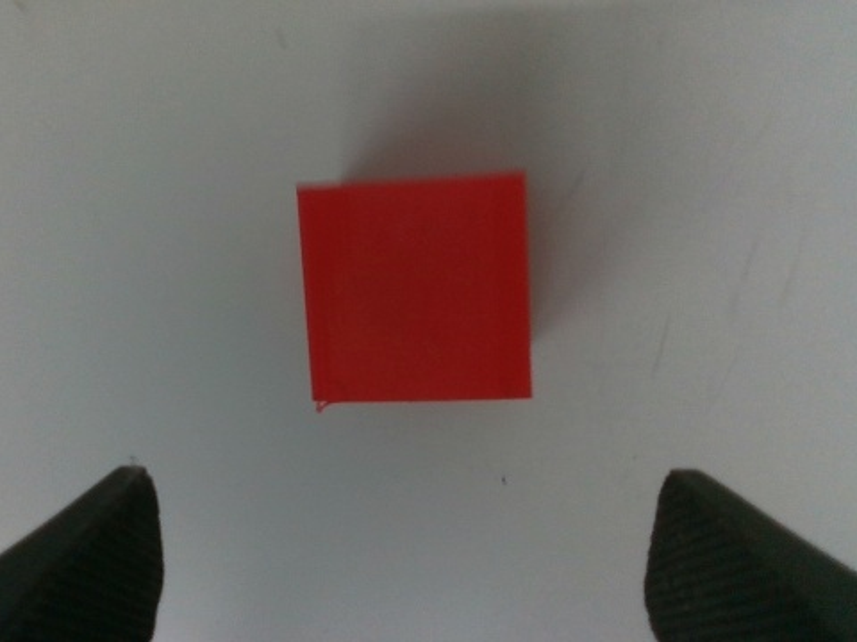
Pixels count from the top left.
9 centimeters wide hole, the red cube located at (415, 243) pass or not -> yes
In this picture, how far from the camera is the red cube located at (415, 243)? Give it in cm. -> 17.4 centimeters
